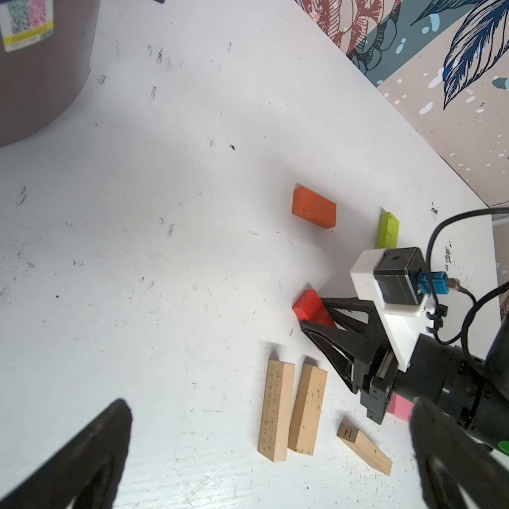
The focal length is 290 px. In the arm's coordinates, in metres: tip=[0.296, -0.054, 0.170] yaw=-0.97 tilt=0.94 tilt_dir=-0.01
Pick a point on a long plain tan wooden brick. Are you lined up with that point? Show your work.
Long plain tan wooden brick: pixel (277, 404)
Spot straight below the gripper: (140, 364)
Error right in the image ≈ 0.115 m
Error up in the image ≈ -0.038 m
Image right, in the arm's axes = (cos(yaw), sin(yaw)) = (cos(-0.97), sin(-0.97)) = (0.565, -0.825)
Image up, in the arm's axes = (-sin(yaw), cos(yaw)) = (0.825, 0.565)
Move = error right × image right + error up × image up = 0.115 × (0.565, -0.825) + (-0.038) × (0.825, 0.565) = (0.034, -0.116) m
Goal = tip + move = (0.296, -0.054) + (0.034, -0.116) = (0.330, -0.170) m
Length of the move = √(0.034² + (-0.116)²) = 0.121 m
Lined up (within 0.02 m)? 0.121 ≥ 0.02, so no
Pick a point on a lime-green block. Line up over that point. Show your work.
Lime-green block: pixel (387, 227)
Spot straight below the gripper: (140, 364)
Error right in the image ≈ 0.328 m
Error up in the image ≈ 0.160 m
Image right, in the arm's axes = (cos(yaw), sin(yaw)) = (cos(-0.97), sin(-0.97)) = (0.565, -0.825)
Image up, in the arm's axes = (-sin(yaw), cos(yaw)) = (0.825, 0.565)
Move = error right × image right + error up × image up = 0.328 × (0.565, -0.825) + 0.160 × (0.825, 0.565) = (0.317, -0.180) m
Goal = tip + move = (0.296, -0.054) + (0.317, -0.180) = (0.613, -0.234) m
Length of the move = √(0.317² + (-0.180)²) = 0.365 m
Lined up before moving (within 0.02 m)? 0.365 ≥ 0.02, so no
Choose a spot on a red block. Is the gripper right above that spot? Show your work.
Red block: pixel (309, 308)
Spot straight below the gripper: (140, 364)
Error right in the image ≈ 0.163 m
Error up in the image ≈ 0.043 m
Image right, in the arm's axes = (cos(yaw), sin(yaw)) = (cos(-0.97), sin(-0.97)) = (0.565, -0.825)
Image up, in the arm's axes = (-sin(yaw), cos(yaw)) = (0.825, 0.565)
Move = error right × image right + error up × image up = 0.163 × (0.565, -0.825) + 0.043 × (0.825, 0.565) = (0.128, -0.110) m
Goal = tip + move = (0.296, -0.054) + (0.128, -0.110) = (0.424, -0.164) m
Length of the move = √(0.128² + (-0.110)²) = 0.169 m
Lined up (within 0.02 m)? 0.169 ≥ 0.02, so no
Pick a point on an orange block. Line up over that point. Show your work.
Orange block: pixel (314, 207)
Spot straight below the gripper: (140, 364)
Error right in the image ≈ 0.172 m
Error up in the image ≈ 0.152 m
Image right, in the arm's axes = (cos(yaw), sin(yaw)) = (cos(-0.97), sin(-0.97)) = (0.565, -0.825)
Image up, in the arm's axes = (-sin(yaw), cos(yaw)) = (0.825, 0.565)
Move = error right × image right + error up × image up = 0.172 × (0.565, -0.825) + 0.152 × (0.825, 0.565) = (0.223, -0.056) m
Goal = tip + move = (0.296, -0.054) + (0.223, -0.056) = (0.519, -0.110) m
Length of the move = √(0.223² + (-0.056)²) = 0.230 m
Lined up before moving (within 0.02 m)? 0.230 ≥ 0.02, so no
